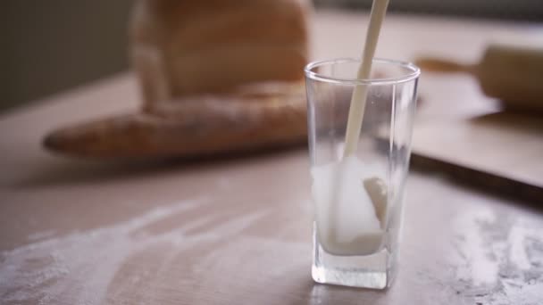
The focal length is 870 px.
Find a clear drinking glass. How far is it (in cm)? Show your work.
Position in the image: (359, 173)
Opposite edges: (354, 285), (359, 61)
Size in the image = √((359 − 354)² + (285 − 61)²) = 224 px
Actual size ≈ 13.8 cm
Distance from the camera = focal length × actual size ÷ size in the image = 870 × 13.8 ÷ 224 = 53.6 cm
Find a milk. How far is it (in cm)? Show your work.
Position in the image: (349, 207)
Opposite edges: (343, 158), (355, 254)
Size in the image = √((355 − 343)² + (254 − 158)²) = 97 px
Actual size ≈ 5.9 cm
Distance from the camera = focal length × actual size ÷ size in the image = 870 × 5.9 ÷ 97 = 52.9 cm
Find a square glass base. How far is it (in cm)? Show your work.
Position in the image: (352, 267)
Opposite edges: (313, 262), (394, 274)
Size in the image = √((394 − 313)² + (274 − 262)²) = 82 px
Actual size ≈ 5.0 cm
Distance from the camera = focal length × actual size ÷ size in the image = 870 × 5.0 ÷ 82 = 53.0 cm
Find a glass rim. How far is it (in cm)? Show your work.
Position in the image: (362, 80)
Opposite edges: (304, 70), (420, 73)
Size in the image = √((420 − 304)² + (73 − 70)²) = 116 px
Actual size ≈ 7.1 cm
Distance from the camera = focal length × actual size ÷ size in the image = 870 × 7.1 ÷ 116 = 53.2 cm
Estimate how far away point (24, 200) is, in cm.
68.0
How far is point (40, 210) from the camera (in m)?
0.66
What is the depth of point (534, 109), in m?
0.81
